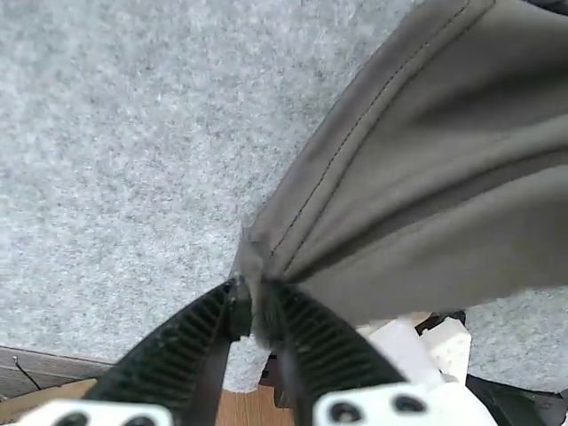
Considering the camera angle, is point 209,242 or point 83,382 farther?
point 83,382

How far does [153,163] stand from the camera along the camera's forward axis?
0.603 feet

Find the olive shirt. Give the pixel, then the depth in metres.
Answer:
[426, 177], 0.184 metres

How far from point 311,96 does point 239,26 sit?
0.134ft

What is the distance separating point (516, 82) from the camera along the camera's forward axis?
17.2 cm

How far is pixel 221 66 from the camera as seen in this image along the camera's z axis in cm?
16.5

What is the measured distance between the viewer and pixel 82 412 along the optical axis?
7.1 cm

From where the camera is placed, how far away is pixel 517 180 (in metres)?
0.189

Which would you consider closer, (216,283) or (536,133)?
(536,133)

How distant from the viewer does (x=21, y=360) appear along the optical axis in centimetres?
23.7

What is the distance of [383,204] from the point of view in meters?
0.185

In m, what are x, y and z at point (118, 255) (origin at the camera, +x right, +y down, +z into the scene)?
(-0.080, 0.024, 0.207)

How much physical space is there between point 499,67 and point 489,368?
0.211 m

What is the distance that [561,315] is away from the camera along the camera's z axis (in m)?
0.259

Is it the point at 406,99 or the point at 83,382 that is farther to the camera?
the point at 83,382

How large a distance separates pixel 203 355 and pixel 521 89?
170 millimetres

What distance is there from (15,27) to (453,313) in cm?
25.3

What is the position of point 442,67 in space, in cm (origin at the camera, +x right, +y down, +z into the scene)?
(6.9, -5.8, 16.6)
